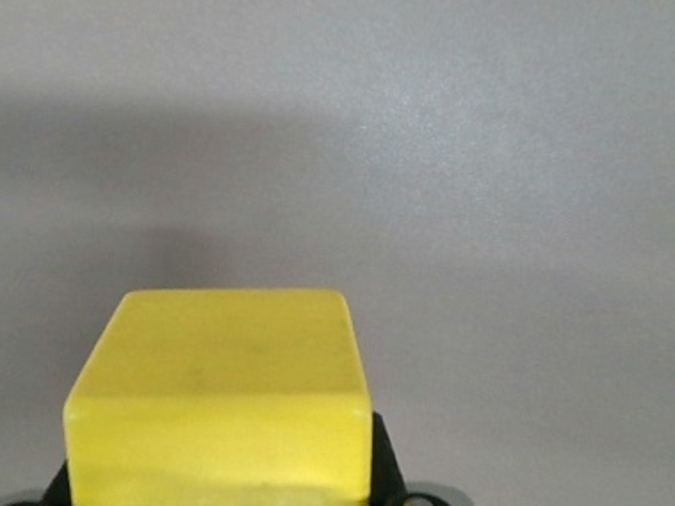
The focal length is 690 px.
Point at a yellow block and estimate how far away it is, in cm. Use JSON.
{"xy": [218, 417], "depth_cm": 11.2}
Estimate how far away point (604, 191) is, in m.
0.262
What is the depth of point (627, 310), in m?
0.267
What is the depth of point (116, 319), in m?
0.139
